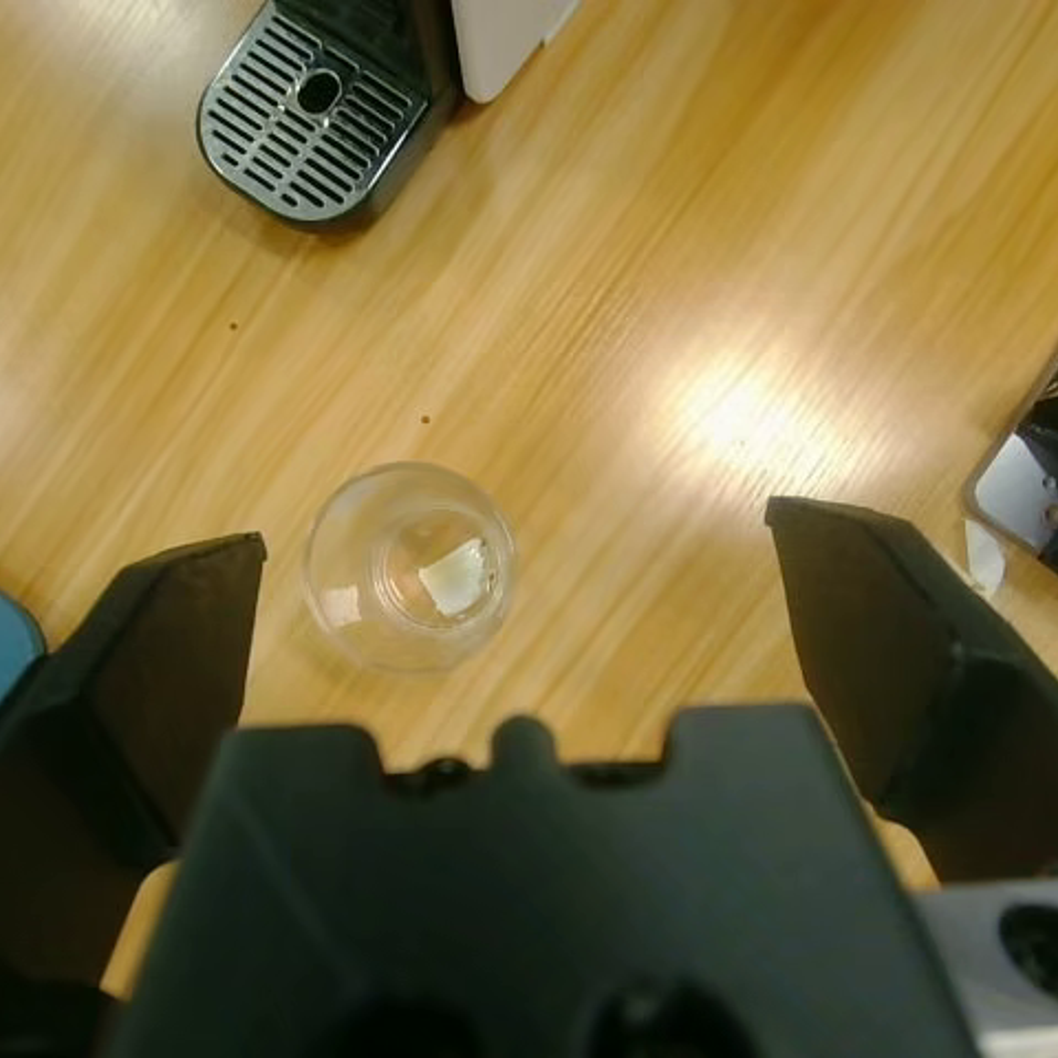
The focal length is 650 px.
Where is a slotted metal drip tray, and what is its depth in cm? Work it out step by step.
Location: (305, 126)
Edge pixels: (222, 73), (379, 174)
Apparent span = √((379 - 222)² + (174 - 73)²) = 187 px
Physical span ≈ 8.0 cm
Distance = focal length × physical span / apparent span = 650 × 8.0 / 187 = 27.8 cm
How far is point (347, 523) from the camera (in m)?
0.30
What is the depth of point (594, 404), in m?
0.29
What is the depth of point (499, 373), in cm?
29.6
